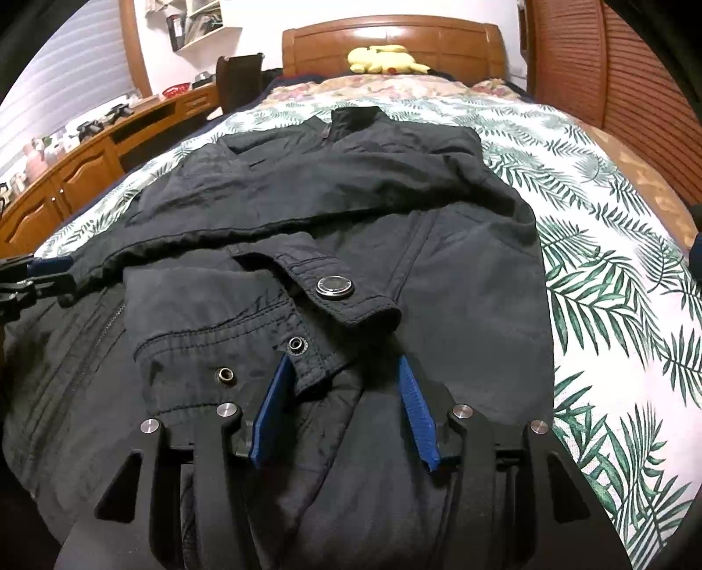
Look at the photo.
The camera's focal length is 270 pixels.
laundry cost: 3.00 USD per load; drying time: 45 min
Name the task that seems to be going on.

Handling or folding a jacket

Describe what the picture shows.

A dark jacket lies on a bed with leaf-patterned bedding, with black and blue gripper jaws in the foreground and wooden furniture in the background.

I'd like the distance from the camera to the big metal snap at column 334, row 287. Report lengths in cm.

11.5

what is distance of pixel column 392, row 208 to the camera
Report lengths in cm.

19.3

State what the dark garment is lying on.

The dark garment is on the bed.

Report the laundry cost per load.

3.00 USD

